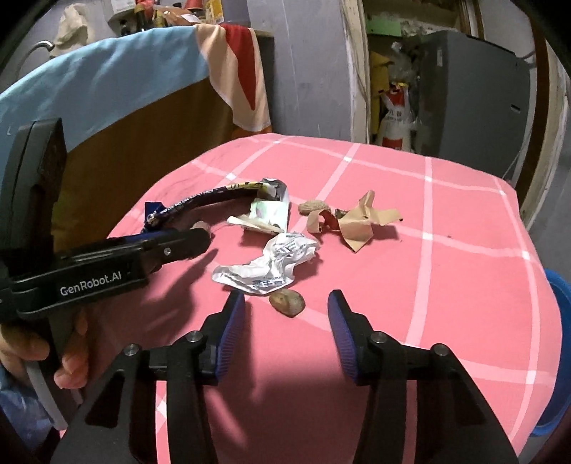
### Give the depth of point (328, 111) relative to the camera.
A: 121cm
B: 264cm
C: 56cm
C

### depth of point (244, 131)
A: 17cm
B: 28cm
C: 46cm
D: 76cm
C

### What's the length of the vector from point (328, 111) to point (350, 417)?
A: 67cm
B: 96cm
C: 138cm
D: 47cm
A

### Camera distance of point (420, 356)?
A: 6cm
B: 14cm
A

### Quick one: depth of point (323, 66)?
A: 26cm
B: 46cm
B

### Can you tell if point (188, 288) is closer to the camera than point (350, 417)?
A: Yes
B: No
B

